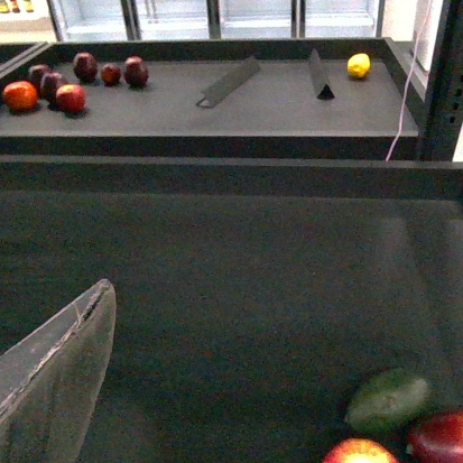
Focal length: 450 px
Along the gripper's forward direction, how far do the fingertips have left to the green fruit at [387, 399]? approximately 8.6 in
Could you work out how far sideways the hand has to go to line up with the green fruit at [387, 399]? right by 4.8 in
